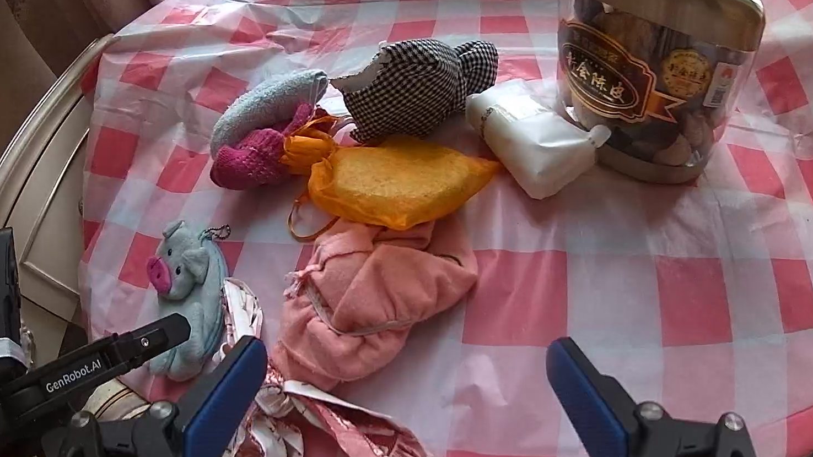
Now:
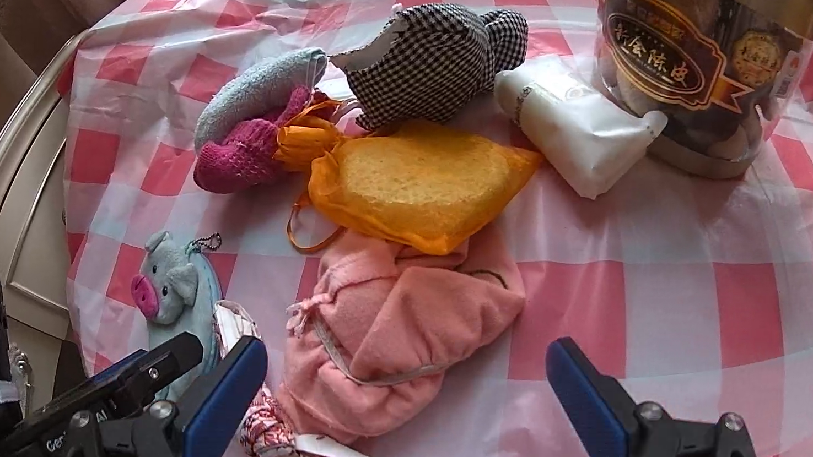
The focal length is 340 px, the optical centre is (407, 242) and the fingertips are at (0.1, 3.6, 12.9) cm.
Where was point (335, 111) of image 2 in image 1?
[333, 125]
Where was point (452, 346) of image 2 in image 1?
[413, 307]
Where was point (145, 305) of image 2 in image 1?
[159, 282]
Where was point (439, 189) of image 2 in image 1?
[408, 186]
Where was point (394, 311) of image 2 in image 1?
[368, 275]
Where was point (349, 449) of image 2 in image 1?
[327, 394]
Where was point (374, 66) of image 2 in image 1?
[364, 89]
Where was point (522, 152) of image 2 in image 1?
[484, 161]
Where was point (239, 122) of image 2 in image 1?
[251, 131]
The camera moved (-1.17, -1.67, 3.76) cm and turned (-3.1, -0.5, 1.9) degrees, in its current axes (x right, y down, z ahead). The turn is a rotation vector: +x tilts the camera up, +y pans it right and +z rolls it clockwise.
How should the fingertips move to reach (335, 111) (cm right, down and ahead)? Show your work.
In image 1: (333, 125)
Lens distortion: small
With the camera's turn undone = (333, 125) rotated by (3.1, 0.5, -1.9) degrees = (330, 107)
Parallax in x = 330 - 335 = -5 px, too small to triangulate
Depth: about 21.2 cm
Right of the camera: about -4.8 cm
Down from the camera: about -8.8 cm
From the fingertips = (right, down, depth) - fingertips = (-4.8, -8.8, 21.2) - (0.1, 3.6, 12.9) = (-4.9, -12.4, 8.3) cm
Is that point where the fingertips would close? no
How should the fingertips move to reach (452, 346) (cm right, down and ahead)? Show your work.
In image 1: (413, 307)
Lens distortion: small
With the camera's turn undone = (413, 307) rotated by (3.1, 0.5, -1.9) degrees = (418, 288)
Parallax in y = 288 - 346 = -58 px
Pixels from centre = 288 - 242 = 46 px
Depth = (focal length * move down - pixels from centre * move ahead) / parallax = (340 * (-1.67) - 46 * 3.76) / (-58) = (-567.8 - 172.96) / (-58) = -740.76 / (-58) = 12.8 cm
Right of the camera: about 1.8 cm
Down from the camera: about 4.1 cm
From the fingertips = (right, down, depth) - fingertips = (1.8, 4.1, 12.8) - (0.1, 3.6, 12.9) = (1.7, 0.5, -0.1) cm
Is that point where the fingertips would close? yes
